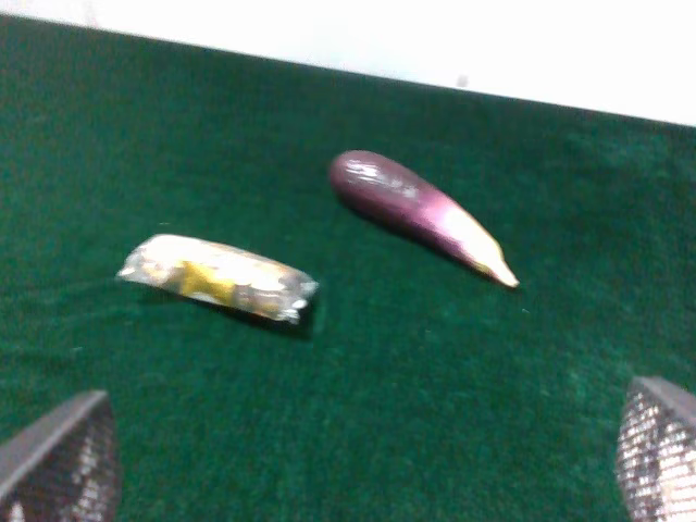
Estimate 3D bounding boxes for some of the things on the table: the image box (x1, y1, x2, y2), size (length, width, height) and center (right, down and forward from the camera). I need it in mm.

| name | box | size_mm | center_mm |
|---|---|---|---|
| clear plastic snack package | [117, 234, 319, 324] | [132, 40, 33] | [-92, 14, 466] |
| purple eggplant | [330, 150, 519, 287] | [166, 34, 42] | [57, -32, 508] |

